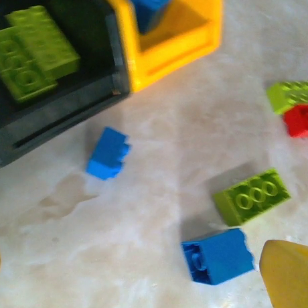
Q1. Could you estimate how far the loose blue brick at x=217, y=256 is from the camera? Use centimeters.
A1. 19.7 cm, roughly.

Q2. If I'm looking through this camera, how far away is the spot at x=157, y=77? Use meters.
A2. 0.237 m from the camera.

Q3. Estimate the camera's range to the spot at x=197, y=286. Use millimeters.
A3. The camera is 215 mm from the spot at x=197, y=286.

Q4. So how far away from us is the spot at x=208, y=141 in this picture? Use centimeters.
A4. Maybe 27.0 cm.

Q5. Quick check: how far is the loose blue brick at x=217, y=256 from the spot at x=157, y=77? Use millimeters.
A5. Looks like 155 mm.

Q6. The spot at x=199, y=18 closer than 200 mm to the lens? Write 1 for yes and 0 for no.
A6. 0

